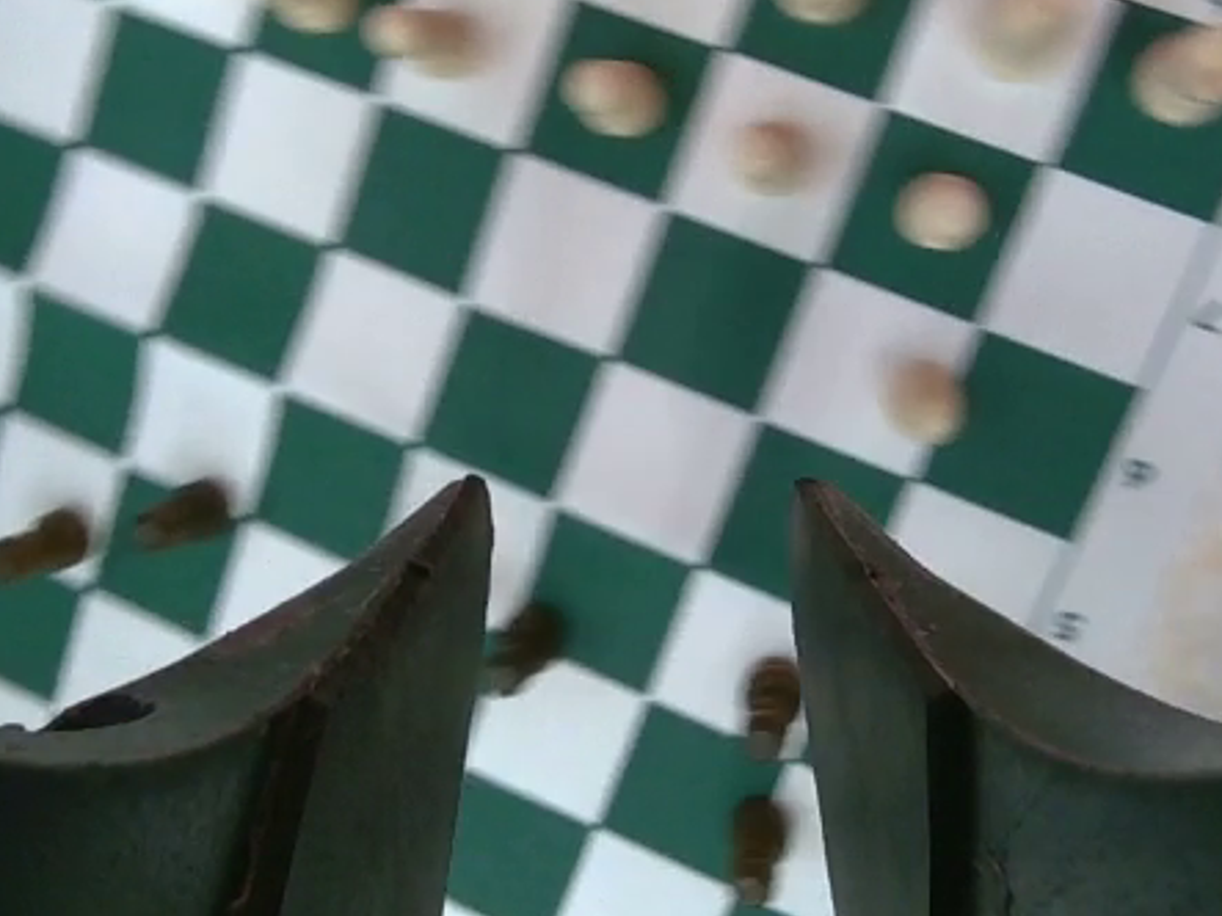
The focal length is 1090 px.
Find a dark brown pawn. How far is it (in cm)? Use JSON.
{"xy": [531, 644], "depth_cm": 25.2}
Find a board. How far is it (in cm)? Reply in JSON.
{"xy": [180, 238], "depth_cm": 26.7}
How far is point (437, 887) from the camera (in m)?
0.113
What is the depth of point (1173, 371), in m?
0.228
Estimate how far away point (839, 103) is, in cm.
23.4
